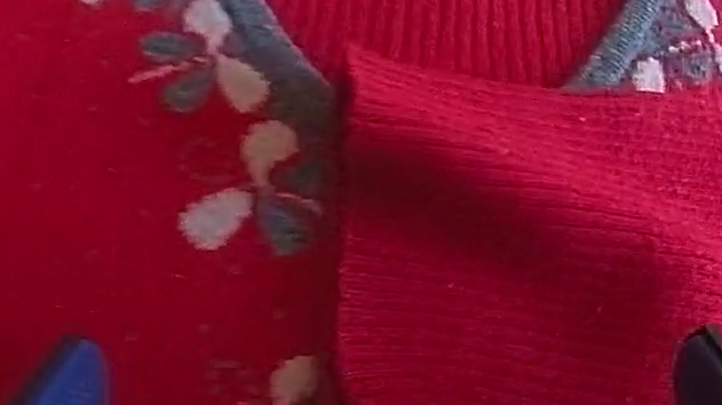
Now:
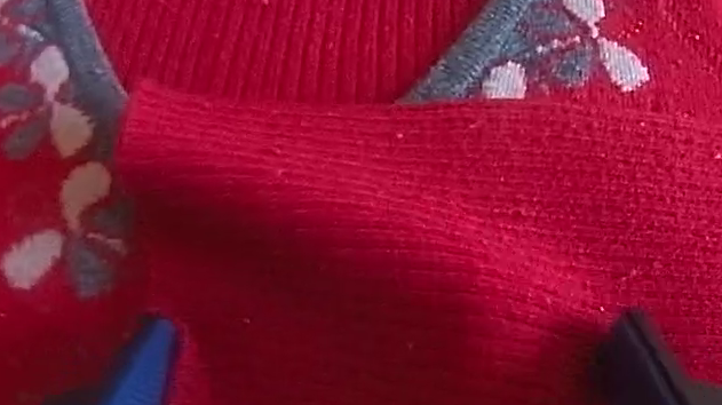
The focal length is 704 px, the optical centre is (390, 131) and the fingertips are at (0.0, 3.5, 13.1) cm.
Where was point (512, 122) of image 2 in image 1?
[665, 114]
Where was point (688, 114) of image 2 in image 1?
out of view
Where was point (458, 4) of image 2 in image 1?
out of view
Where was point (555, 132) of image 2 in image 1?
[696, 124]
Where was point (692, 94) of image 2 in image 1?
out of view
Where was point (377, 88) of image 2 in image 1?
[541, 71]
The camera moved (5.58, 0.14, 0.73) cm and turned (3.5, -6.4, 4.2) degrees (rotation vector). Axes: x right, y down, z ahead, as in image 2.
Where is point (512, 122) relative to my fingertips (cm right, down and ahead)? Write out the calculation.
Match in image 1: (665, 114)
Lens distortion: large, but it has little effect on this depth
Without the rotation = (665, 114) rotated by (-3.5, 6.4, -4.2) degrees = (759, 133)
Disparity in x = 759 − 512 = 247 px
Pixels from centre = 759 − 390 = 369 px
Depth = (focal length × move right − pixels from centre × move ahead) / disparity = (704 × 5.58 − 369 × 0.73) / 247 = (3928.32 − 269.37) / 247 = 3658.95 / 247 = 14.8 cm
Right of the camera = (x − centre x) × depth / focal length = (512 − 390) × 14.8 / 704 = 2.6 cm
Down from the camera = (y − centre y) × depth / focal length = (122 − 131) × 14.8 / 704 = -0.2 cm
Offset = (right, down, depth) − fingertips = (2.6, -0.2, 14.8) − (0.0, 3.5, 13.1) = (2.6, -3.7, 1.7) cm
If I closed now, would that point be between the fingertips? no
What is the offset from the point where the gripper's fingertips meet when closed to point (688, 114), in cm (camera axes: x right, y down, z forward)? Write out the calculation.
Match in image 1: out of view, so can't triangulate
Depth by eye ≈ 14.7 cm
Right of the camera ≈ 6.6 cm
Down from the camera ≈ -0.4 cm
Offset = (right, down, depth) − fingertips = (6.6, -0.4, 14.7) − (0.0, 3.5, 13.1) = (6.6, -3.9, 1.6) cm
If I closed now, would that point be between the fingertips? no
